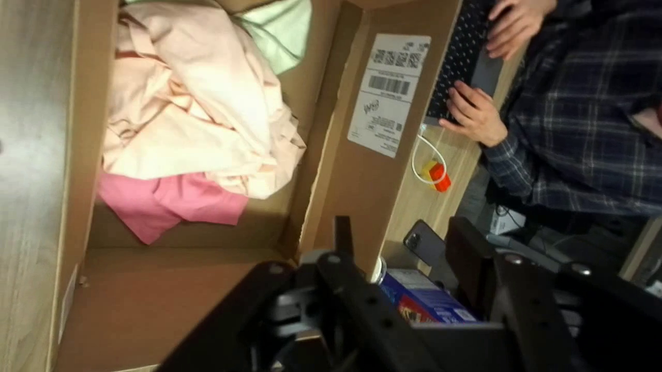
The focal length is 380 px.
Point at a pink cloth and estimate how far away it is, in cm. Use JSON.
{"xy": [176, 201], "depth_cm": 58.0}
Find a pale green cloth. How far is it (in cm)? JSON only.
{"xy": [282, 33], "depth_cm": 57.4}
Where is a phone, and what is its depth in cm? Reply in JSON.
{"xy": [425, 243], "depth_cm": 92.4}
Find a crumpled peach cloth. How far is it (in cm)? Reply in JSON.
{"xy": [207, 103], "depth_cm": 50.0}
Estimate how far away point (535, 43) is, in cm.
91.6
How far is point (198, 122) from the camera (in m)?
0.509
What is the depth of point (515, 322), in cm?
8.9
